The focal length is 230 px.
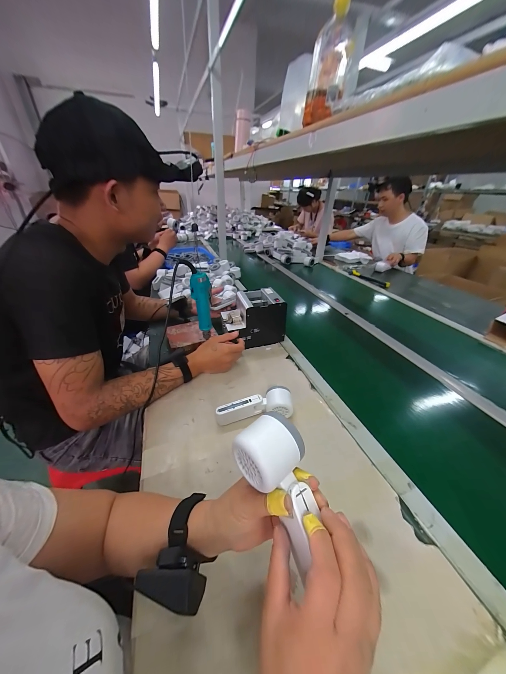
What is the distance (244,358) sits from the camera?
0.675 metres

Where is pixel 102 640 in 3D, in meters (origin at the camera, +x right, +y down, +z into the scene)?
(-0.128, 0.259, 0.193)

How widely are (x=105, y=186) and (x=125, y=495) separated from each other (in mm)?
508

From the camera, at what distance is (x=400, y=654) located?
0.808 ft

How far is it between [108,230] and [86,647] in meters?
0.571

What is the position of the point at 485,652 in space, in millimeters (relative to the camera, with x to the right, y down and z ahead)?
(254, 345, 247)

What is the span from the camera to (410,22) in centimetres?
86.0

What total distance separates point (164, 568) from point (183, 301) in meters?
0.681

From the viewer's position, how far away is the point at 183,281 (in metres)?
1.044

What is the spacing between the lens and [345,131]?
0.402 meters

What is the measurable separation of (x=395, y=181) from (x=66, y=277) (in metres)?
1.787

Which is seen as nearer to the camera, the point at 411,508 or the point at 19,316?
the point at 411,508

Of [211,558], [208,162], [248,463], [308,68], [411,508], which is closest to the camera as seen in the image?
[248,463]

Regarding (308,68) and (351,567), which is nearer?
(351,567)

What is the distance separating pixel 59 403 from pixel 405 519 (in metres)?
0.628

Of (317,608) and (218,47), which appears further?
(218,47)

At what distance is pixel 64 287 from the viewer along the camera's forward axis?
0.434m

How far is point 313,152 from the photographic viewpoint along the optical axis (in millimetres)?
496

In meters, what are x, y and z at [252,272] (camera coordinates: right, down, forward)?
(-0.004, -0.521, 1.823)

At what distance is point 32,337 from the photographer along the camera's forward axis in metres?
0.431

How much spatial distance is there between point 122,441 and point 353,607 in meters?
0.620

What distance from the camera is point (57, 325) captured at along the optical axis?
0.443m

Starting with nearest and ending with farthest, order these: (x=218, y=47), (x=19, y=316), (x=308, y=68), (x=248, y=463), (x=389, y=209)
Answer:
(x=248, y=463), (x=19, y=316), (x=308, y=68), (x=218, y=47), (x=389, y=209)
